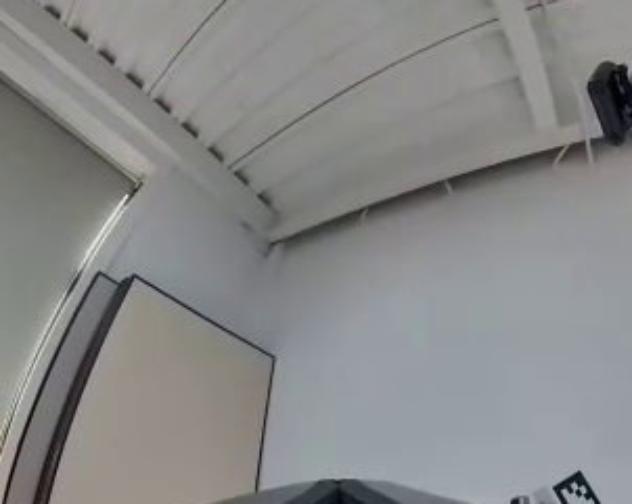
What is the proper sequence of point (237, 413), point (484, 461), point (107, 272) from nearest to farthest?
point (484, 461), point (237, 413), point (107, 272)

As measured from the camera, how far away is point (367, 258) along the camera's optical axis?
1.872 m

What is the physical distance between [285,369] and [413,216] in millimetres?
1168

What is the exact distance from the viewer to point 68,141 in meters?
1.782

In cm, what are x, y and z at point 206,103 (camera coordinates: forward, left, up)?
(197.7, 69.1, 96.4)

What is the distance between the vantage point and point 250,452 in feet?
4.483

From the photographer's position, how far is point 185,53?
172.5 centimetres

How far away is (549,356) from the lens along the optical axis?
0.907m

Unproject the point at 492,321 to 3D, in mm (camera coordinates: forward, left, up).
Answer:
(1140, -710, -253)

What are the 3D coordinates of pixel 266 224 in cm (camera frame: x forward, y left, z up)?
(255.8, 39.0, 22.1)

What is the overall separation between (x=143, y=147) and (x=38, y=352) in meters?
1.382

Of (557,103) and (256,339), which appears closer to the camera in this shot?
(557,103)

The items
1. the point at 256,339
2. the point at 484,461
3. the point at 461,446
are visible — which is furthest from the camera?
the point at 256,339

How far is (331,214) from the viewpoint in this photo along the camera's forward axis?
2217 mm

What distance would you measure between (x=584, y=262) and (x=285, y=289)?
5.762 ft

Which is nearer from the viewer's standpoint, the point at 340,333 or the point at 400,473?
the point at 400,473

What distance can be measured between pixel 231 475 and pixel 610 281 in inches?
71.97

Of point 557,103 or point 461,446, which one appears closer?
point 461,446

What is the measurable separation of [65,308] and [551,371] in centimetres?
223.5

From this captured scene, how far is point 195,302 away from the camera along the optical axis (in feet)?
6.338

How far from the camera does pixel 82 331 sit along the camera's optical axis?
131.6 centimetres

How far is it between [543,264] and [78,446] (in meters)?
1.940

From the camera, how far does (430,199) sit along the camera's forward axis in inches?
73.10
